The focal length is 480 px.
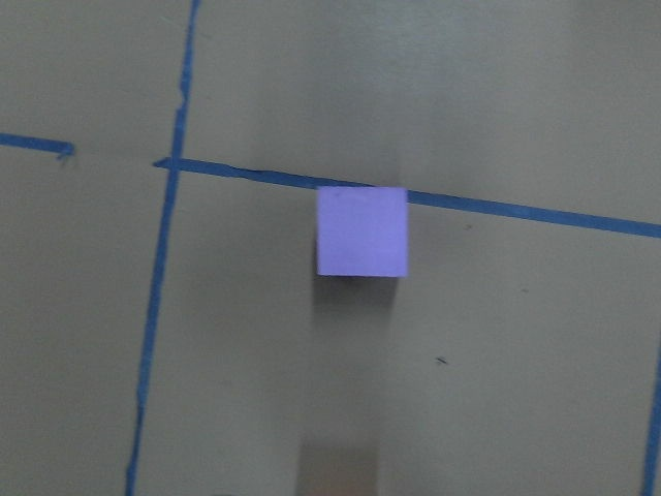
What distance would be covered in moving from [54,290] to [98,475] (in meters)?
0.156

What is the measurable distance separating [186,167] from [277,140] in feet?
0.255

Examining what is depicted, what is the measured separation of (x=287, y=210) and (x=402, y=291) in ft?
0.368

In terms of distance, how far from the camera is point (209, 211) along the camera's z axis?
1.272ft

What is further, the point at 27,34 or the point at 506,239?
the point at 27,34

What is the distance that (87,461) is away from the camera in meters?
0.390

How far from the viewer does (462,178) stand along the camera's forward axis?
1.232 ft

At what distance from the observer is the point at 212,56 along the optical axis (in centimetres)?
38.9

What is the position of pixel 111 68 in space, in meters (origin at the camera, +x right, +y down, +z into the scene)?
(-0.182, -0.147, 0.394)

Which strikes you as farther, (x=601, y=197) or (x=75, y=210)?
(x=75, y=210)

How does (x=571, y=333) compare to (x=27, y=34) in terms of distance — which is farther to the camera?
(x=27, y=34)

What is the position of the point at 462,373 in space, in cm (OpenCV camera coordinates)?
(10.2, 9.9, 37.4)

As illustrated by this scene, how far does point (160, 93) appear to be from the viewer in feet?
1.284

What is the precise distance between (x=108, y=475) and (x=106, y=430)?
0.122 feet

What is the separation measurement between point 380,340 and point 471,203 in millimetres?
130

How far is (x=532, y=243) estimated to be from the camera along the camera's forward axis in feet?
1.219

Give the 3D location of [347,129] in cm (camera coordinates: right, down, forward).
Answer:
(1.3, -9.3, 38.1)

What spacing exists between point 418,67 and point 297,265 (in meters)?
0.184

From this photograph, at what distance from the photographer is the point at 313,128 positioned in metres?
0.383

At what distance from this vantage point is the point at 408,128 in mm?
378

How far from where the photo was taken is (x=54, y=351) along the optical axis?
1.287 feet
